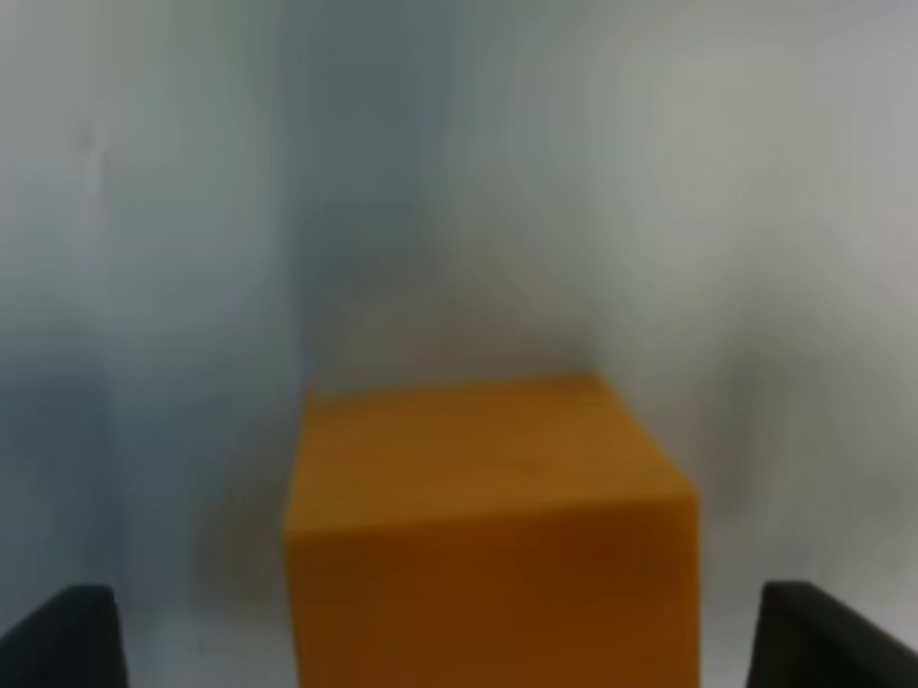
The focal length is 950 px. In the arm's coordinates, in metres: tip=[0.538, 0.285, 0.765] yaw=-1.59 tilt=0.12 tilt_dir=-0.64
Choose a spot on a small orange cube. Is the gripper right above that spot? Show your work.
Small orange cube: at (488, 550)
Going straight down, the gripper lands at: (450, 615)
Error right in the picture ≈ 0.002 m
Error up in the picture ≈ 0.022 m
Picture right, in the arm's axes = (cos(yaw), sin(yaw)) = (cos(-1.59), sin(-1.59)) = (-0.019, -1.000)
Picture up, in the arm's axes = (-sin(yaw), cos(yaw)) = (1.000, -0.019)
Move = error right × picture right + error up × picture up = 0.002 × (-0.019, -1.000) + 0.022 × (1.000, -0.019) = (0.022, -0.002) m
Goal = tip + move = (0.538, 0.285) + (0.022, -0.002) = (0.560, 0.283) m
Length of the move = √(0.022² + (-0.002)²) = 0.022 m
Lined up (within 0.02 m)? 0.022 ≥ 0.02, so no
